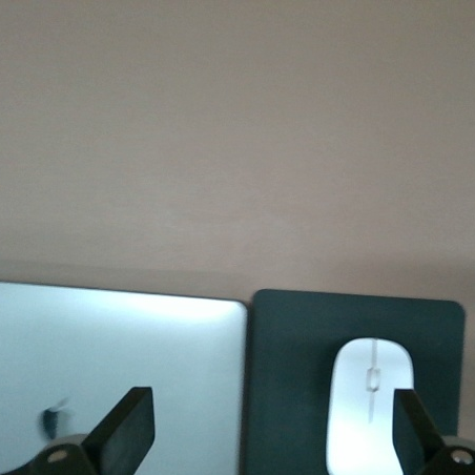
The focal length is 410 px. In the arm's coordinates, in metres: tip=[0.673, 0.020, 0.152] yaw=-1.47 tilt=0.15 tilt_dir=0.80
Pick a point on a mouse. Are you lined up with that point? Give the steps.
Mouse: at (373, 367)
Where the gripper would land: (306, 342)
Offset right in the image ~ 0.051 m
Offset up in the image ~ -0.015 m
Image right, in the arm's axes = (cos(yaw), sin(yaw)) = (cos(-1.47), sin(-1.47)) = (0.101, -0.995)
Image up, in the arm's axes = (-sin(yaw), cos(yaw)) = (0.995, 0.101)
Move = offset right * image right + offset up * image up = 0.051 * (0.101, -0.995) + (-0.015) * (0.995, 0.101) = (-0.010, -0.052) m
Target = tip + move = (0.673, 0.020) + (-0.010, -0.052) = (0.663, -0.032) m
Length of the move = sqrt((-0.010)**2 + (-0.052)**2) = 0.053 m
Lined up (within 0.02 m)? 0.053 >= 0.02, so no
